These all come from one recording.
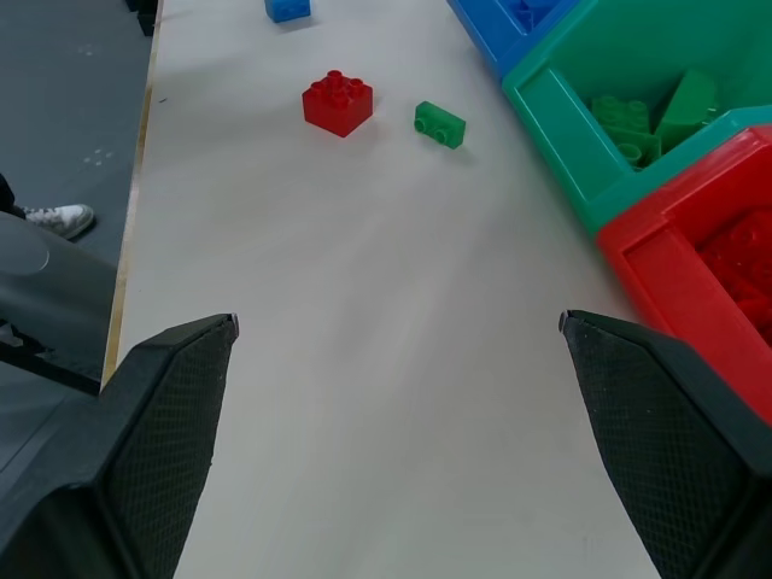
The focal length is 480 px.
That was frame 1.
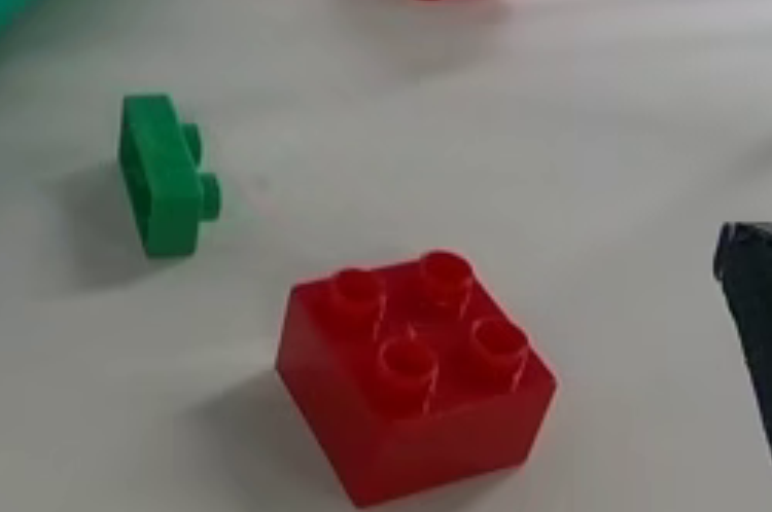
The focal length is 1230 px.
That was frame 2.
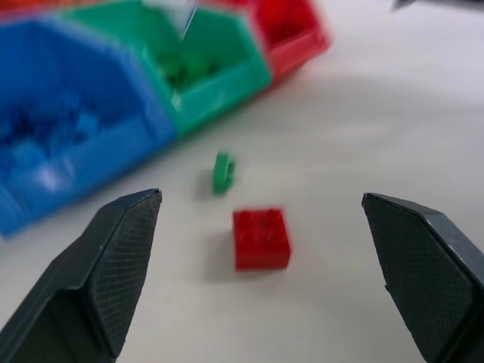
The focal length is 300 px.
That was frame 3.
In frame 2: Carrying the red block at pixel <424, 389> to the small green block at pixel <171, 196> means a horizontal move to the left in the frame.
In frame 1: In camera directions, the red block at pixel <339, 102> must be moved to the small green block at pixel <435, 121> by 2.2 inches to the right, 0.4 inches down and 0.2 inches forward.
